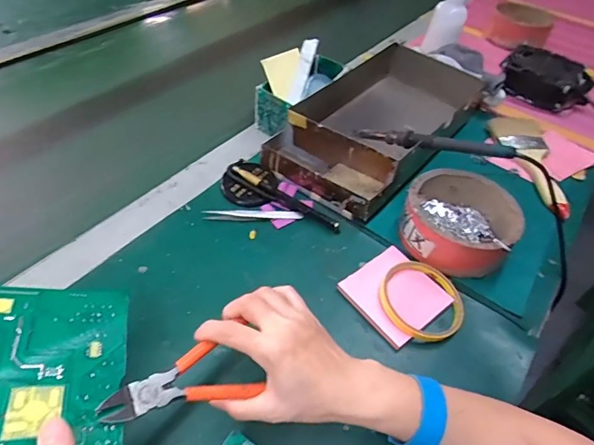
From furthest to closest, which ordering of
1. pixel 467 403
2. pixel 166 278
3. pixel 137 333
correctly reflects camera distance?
pixel 166 278 → pixel 137 333 → pixel 467 403

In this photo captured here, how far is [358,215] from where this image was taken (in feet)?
1.589

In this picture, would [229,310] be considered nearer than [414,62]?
Yes

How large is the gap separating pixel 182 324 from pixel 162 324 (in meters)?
0.018

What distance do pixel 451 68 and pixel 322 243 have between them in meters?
0.365

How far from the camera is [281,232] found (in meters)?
0.479

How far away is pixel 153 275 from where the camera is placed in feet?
1.411

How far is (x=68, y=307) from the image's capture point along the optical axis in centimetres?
31.0

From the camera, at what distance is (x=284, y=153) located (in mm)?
560

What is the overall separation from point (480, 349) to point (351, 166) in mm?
246

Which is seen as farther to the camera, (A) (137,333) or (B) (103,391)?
(A) (137,333)

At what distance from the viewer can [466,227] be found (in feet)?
1.624

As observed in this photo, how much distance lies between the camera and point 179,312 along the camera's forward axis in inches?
16.02

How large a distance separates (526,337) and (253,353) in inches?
11.30

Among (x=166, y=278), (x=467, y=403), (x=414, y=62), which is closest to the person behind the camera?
(x=467, y=403)

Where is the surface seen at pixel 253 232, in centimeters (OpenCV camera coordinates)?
(-4.8, 1.1, 47.4)

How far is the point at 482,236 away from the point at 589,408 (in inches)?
19.85

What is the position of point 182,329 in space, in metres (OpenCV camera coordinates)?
(-0.107, 0.100, 0.395)

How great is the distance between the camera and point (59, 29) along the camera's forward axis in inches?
29.90

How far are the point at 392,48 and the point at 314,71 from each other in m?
0.137

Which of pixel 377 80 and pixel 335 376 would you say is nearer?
pixel 335 376

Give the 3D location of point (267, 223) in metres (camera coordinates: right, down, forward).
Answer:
(-0.034, 0.001, 0.486)

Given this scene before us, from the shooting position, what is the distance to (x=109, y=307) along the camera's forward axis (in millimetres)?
323
